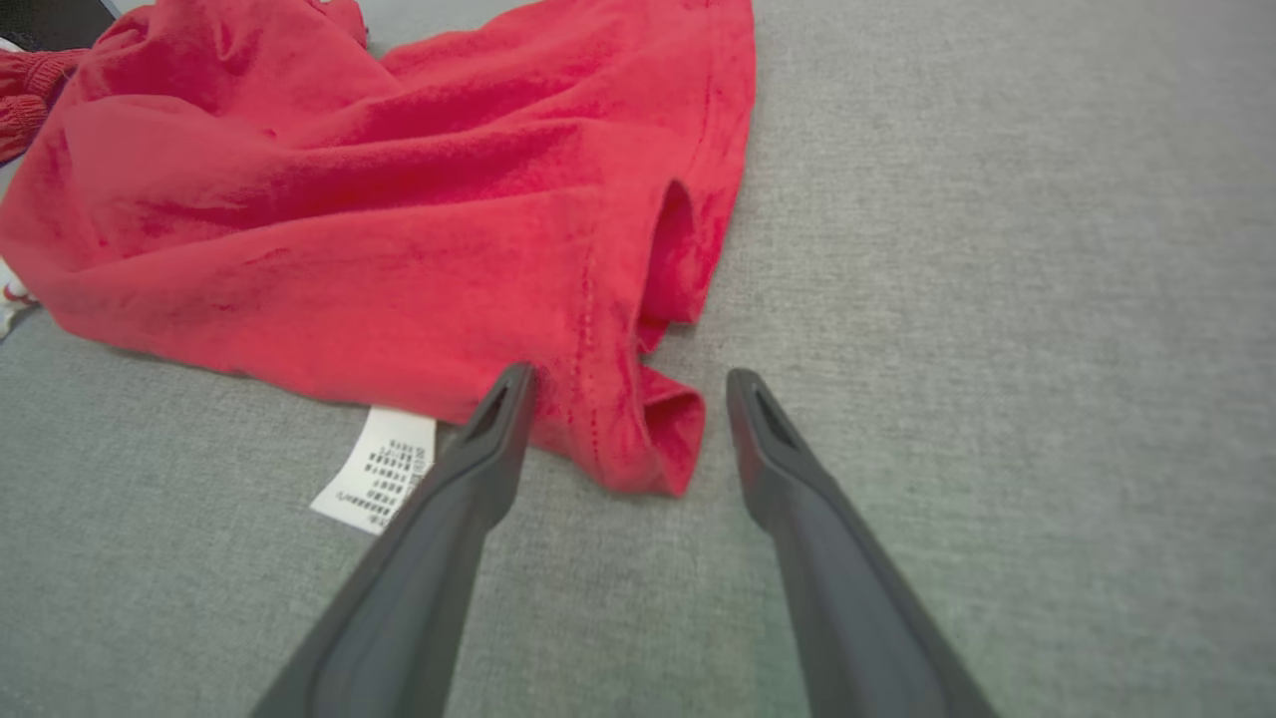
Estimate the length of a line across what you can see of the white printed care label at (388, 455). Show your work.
Real size ~ 3.0 cm
Opposite edges: (346, 524), (414, 415)
Size in the image = sqrt((414 - 346)**2 + (524 - 415)**2) = 128 px
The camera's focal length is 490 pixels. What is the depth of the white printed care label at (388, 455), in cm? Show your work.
Depth = focal length * real size / size in the image = 490 * 3.0 / 128 = 11.5 cm
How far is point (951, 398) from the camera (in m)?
0.101
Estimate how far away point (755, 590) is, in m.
0.090
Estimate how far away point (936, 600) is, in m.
0.083
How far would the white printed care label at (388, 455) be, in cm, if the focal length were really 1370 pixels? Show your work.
Depth = focal length * real size / size in the image = 1370 * 3.0 / 128 = 32.1 cm
